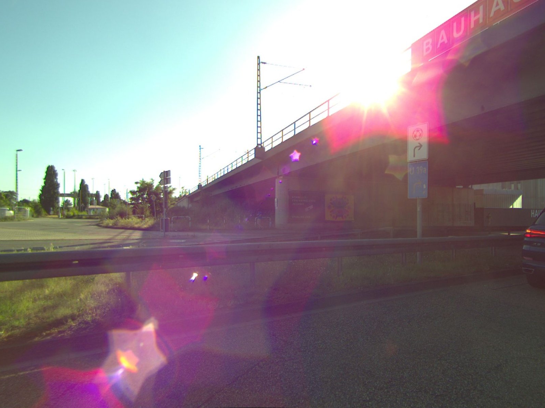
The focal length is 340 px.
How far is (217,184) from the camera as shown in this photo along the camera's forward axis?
6156 centimetres

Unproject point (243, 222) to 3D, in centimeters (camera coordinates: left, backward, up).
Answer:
(270, -3044, -162)

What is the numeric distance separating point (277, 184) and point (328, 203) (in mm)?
5698

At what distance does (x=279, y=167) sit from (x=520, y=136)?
19.2 metres

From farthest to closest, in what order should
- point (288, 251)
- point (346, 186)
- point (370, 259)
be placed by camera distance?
point (346, 186) > point (370, 259) > point (288, 251)

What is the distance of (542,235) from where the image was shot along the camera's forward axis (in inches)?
253

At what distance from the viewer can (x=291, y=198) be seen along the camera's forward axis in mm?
30909

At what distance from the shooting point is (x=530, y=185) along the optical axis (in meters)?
71.2

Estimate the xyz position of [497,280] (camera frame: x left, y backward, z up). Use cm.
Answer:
(-478, -736, -157)

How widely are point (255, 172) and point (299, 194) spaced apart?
962 centimetres

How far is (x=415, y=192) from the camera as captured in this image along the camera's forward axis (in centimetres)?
3865

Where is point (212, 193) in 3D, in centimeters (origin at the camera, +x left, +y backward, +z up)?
(1289, -7142, 221)

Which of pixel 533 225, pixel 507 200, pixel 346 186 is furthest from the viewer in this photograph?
pixel 507 200

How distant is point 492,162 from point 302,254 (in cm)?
2624

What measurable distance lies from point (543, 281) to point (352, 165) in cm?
2087

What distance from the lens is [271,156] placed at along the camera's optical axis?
30803 mm

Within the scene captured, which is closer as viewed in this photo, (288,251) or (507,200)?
(288,251)

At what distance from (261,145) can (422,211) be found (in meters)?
21.1

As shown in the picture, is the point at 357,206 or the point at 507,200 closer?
the point at 357,206

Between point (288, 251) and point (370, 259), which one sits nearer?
point (288, 251)

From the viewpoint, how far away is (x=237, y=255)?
5.12 m

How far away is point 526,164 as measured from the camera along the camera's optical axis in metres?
27.2

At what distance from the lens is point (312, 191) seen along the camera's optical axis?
32.0m
